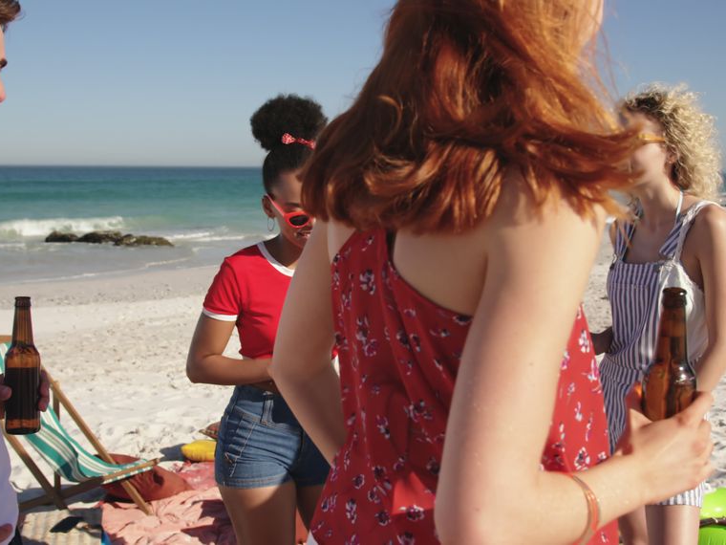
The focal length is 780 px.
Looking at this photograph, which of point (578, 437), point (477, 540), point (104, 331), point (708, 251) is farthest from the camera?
point (104, 331)

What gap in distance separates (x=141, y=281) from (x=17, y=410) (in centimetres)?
1414

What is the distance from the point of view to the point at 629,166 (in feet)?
3.68

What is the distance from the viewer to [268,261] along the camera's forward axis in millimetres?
3043

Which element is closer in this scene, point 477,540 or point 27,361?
point 477,540

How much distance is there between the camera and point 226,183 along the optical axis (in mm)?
77121

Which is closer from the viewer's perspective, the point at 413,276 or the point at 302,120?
the point at 413,276

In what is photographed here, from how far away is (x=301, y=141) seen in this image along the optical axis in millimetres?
3136

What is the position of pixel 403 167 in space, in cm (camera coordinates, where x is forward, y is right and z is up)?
(112, 6, 15)

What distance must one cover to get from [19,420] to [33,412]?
0.19ft

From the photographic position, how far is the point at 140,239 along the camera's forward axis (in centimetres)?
2660

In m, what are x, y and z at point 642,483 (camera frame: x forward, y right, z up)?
(1.18, 0.42, -0.32)

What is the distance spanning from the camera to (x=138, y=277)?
17.6 m

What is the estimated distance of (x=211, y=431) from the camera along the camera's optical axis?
231 inches

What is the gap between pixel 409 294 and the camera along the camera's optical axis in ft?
3.82

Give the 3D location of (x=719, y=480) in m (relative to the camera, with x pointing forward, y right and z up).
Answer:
(5.22, 2.38, -1.39)

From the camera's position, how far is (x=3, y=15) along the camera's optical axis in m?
2.06

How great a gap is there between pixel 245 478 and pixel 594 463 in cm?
175

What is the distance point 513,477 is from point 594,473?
196 millimetres

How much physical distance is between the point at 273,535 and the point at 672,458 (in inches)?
73.7

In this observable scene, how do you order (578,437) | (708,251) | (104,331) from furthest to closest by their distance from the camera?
(104,331)
(708,251)
(578,437)

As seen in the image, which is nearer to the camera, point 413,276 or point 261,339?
point 413,276

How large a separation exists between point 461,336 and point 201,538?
12.6ft
